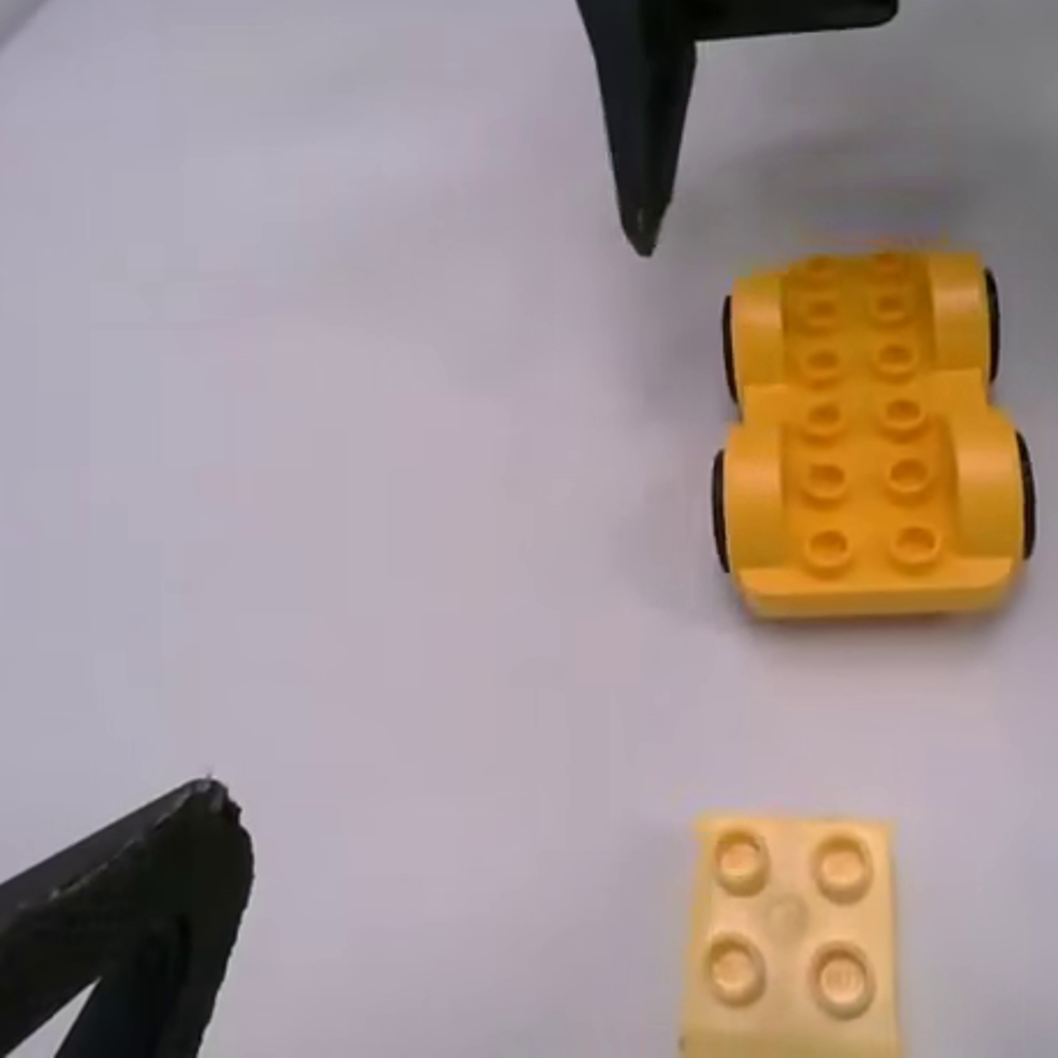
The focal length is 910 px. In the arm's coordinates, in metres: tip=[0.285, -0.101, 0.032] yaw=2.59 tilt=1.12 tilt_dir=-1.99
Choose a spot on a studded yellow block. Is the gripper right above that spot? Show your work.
Studded yellow block: pixel (791, 966)
Going straight down, the gripper lands at: (761, 945)
Error right in the picture: about 0.004 m
Error up in the picture: about -0.002 m
Picture right, in the arm's axes = (cos(yaw), sin(yaw)) = (cos(2.59), sin(2.59)) = (-0.852, 0.524)
Picture up, in the arm's axes = (-sin(yaw), cos(yaw)) = (-0.524, -0.852)
Move = error right * picture right + error up * picture up = 0.004 * (-0.852, 0.524) + (-0.002) * (-0.524, -0.852) = (-0.002, 0.004) m
Goal = tip + move = (0.285, -0.101) + (-0.002, 0.004) = (0.283, -0.097) m
Distance to move = sqrt((-0.002)^2 + 0.004^2) = 0.004 m
Lined up (within 0.02 m)? 0.004 < 0.02, so yes
